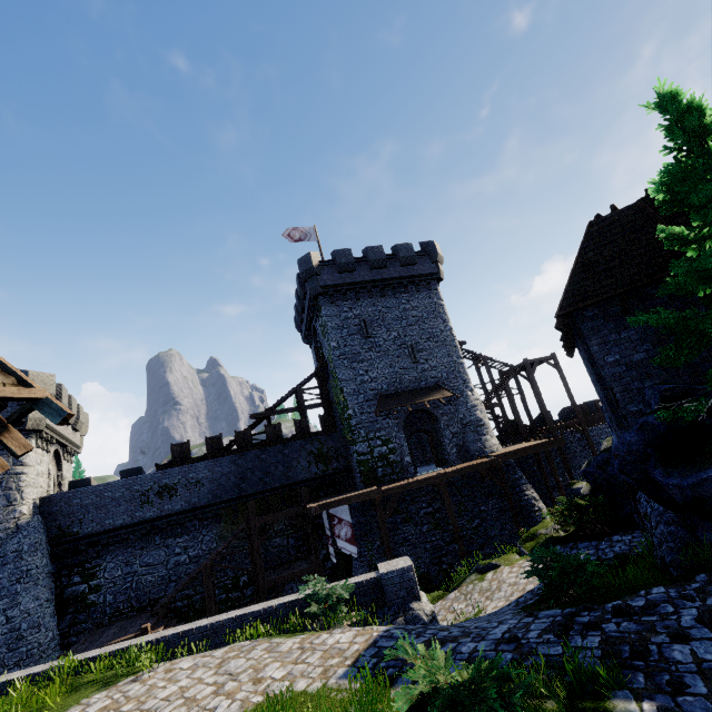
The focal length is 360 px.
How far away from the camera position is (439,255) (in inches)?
1139

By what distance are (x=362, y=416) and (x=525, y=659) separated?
62.7ft

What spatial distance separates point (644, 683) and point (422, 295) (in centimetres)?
2563

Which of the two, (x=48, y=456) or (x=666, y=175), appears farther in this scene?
(x=48, y=456)

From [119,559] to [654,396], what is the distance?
2570 cm

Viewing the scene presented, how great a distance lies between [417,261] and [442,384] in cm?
1004

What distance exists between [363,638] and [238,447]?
63.0 feet

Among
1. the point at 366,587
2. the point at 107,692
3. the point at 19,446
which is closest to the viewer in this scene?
the point at 19,446

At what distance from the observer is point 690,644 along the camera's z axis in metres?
4.52

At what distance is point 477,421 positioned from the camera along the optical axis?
25.3 m

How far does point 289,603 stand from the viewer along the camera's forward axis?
401 inches

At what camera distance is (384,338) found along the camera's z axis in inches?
1035

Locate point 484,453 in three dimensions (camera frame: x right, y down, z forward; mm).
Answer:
(8719, 6605, 24156)

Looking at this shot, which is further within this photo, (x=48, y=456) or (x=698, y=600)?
(x=48, y=456)

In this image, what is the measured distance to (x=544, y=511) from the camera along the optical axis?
22.8 meters

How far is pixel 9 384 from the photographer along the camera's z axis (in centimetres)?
430

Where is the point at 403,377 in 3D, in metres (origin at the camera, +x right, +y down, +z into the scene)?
(3.39, 1.56, 25.55)

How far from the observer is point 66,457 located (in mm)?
24938

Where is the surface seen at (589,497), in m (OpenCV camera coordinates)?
(9.28, 5.65, 14.18)

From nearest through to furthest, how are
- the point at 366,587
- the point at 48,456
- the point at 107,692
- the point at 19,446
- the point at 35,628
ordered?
1. the point at 19,446
2. the point at 107,692
3. the point at 366,587
4. the point at 35,628
5. the point at 48,456

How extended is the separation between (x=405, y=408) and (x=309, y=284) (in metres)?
11.4

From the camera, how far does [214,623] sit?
10008 millimetres

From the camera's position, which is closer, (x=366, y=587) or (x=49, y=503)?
(x=366, y=587)
